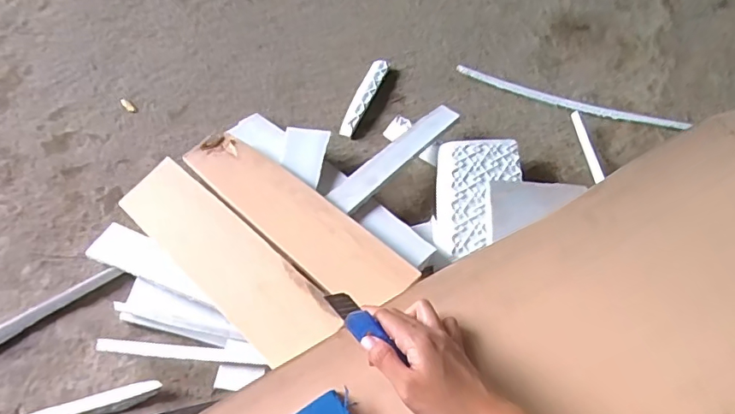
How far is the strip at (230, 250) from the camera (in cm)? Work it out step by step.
Opposite edges: (149, 172), (312, 347)
Real size ≈ 22.9 cm
Size in the image = √((312 - 149)² + (347 - 172)²) = 239 px
Focal length ≈ 520 px
Distance from the camera = focal length × real size / size in the image = 520 × 22.9 / 239 = 49.8 cm
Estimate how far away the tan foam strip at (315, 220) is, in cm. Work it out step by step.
Opposite edges: (198, 143), (394, 297)
Real size ≈ 25.0 cm
Size in the image = √((394 - 198)² + (297 - 143)²) = 249 px
Distance from the camera = focal length × real size / size in the image = 520 × 25.0 / 249 = 52.2 cm
